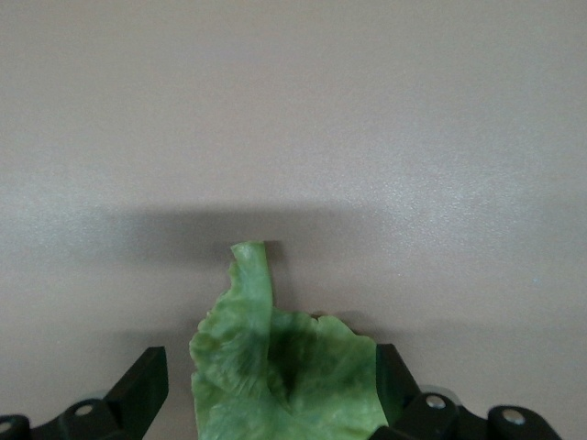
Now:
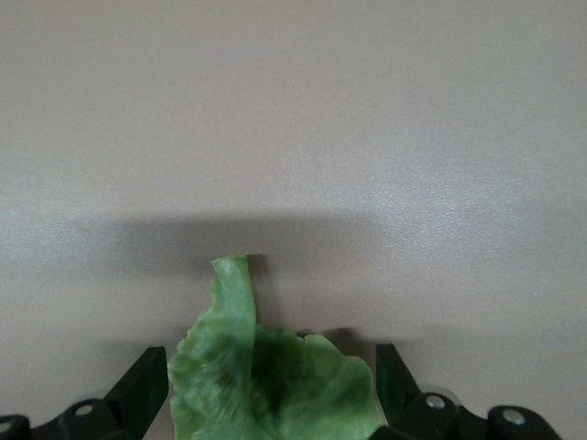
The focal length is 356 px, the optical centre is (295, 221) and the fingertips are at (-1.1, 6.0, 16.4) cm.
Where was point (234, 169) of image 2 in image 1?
[251, 159]
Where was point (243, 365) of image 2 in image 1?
[261, 343]
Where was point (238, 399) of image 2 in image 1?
[256, 374]
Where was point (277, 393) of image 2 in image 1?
[291, 370]
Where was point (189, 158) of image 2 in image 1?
[208, 148]
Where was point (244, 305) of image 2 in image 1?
[262, 288]
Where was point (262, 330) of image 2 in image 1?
[278, 312]
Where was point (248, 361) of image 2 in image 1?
[265, 340]
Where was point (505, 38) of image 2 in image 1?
[513, 36]
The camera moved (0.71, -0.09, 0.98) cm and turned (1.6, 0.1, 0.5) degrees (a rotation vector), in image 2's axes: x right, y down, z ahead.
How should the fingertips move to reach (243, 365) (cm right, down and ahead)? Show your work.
In image 1: (261, 343)
Lens distortion: small
Corrected for the turn = (261, 343) rotated by (-1.6, -0.1, -0.5) degrees = (261, 355)
Disparity in x = 261 - 243 = 18 px
Pixels from centre = 261 - 295 = -34 px
Depth = (focal length * move right - pixels from centre * move ahead) / disparity = (356 * 0.71 - (-34) * 0.98) / 18 = (252.76 - (-33.32)) / 18 = 286.08 / 18 = 15.9 cm
Right of the camera = (x - centre x) * depth / focal length = (243 - 295) * 15.9 / 356 = -2.3 cm
Down from the camera = (y - centre y) * depth / focal length = (365 - 221) * 15.9 / 356 = 6.4 cm
Offset = (right, down, depth) - fingertips = (-2.3, 6.4, 15.9) - (-1.1, 6.0, 16.4) = (-1.2, 0.4, -0.5) cm
Between the fingers? yes
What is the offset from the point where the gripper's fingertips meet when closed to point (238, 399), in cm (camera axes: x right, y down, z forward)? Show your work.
In image 1: (256, 374)
Lens distortion: small
Corrected for the turn = (256, 374) rotated by (-1.6, -0.1, -0.5) degrees = (256, 386)
Disparity in x = 256 - 238 = 18 px
Pixels from centre = 256 - 295 = -39 px
Depth = (focal length * move right - pixels from centre * move ahead) / disparity = (356 * 0.71 - (-39) * 0.98) / 18 = (252.76 - (-38.22)) / 18 = 290.98 / 18 = 16.2 cm
Right of the camera = (x - centre x) * depth / focal length = (238 - 295) * 16.2 / 356 = -2.6 cm
Down from the camera = (y - centre y) * depth / focal length = (399 - 221) * 16.2 / 356 = 8.1 cm
Offset = (right, down, depth) - fingertips = (-2.6, 8.1, 16.2) - (-1.1, 6.0, 16.4) = (-1.5, 2.1, -0.2) cm
Between the fingers? no
